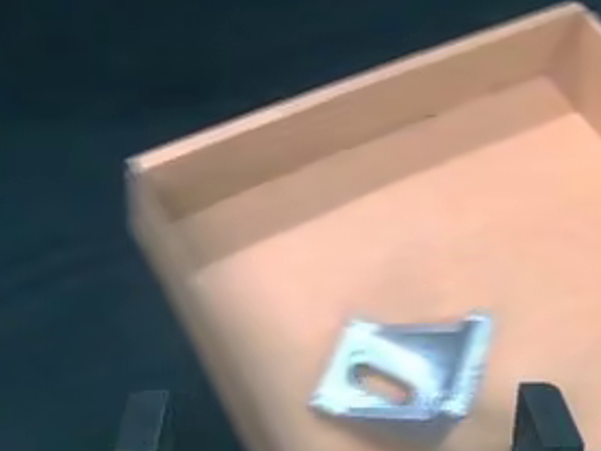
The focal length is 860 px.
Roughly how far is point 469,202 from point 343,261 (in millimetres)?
59

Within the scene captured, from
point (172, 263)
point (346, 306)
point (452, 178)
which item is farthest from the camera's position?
point (452, 178)

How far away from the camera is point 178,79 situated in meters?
0.343

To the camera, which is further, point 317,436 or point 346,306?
point 346,306

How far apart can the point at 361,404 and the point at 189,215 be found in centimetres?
8.9

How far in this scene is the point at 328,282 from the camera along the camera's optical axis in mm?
309

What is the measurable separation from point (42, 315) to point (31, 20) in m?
0.131

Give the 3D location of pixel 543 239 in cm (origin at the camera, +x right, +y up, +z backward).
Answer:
(9.3, -0.5, -33.4)

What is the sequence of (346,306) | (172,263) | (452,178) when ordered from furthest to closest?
1. (452,178)
2. (346,306)
3. (172,263)

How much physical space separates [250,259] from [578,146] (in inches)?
5.98

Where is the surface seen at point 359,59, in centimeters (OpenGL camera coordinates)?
(2.5, 7.2, -36.7)

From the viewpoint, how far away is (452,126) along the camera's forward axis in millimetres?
354

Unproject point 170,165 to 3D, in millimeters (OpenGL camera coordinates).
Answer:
(-43, 20, -280)

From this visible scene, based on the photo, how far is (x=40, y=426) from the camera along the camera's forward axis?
0.269 metres

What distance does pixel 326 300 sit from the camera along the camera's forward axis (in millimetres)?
306

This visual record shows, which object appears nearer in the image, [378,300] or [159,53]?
[378,300]

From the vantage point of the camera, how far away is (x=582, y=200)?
347 mm

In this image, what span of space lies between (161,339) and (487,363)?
112mm

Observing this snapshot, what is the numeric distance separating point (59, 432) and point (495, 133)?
0.205m

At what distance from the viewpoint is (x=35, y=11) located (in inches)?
13.65

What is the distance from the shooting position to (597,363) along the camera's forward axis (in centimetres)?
31.3

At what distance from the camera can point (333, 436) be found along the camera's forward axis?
0.932 feet
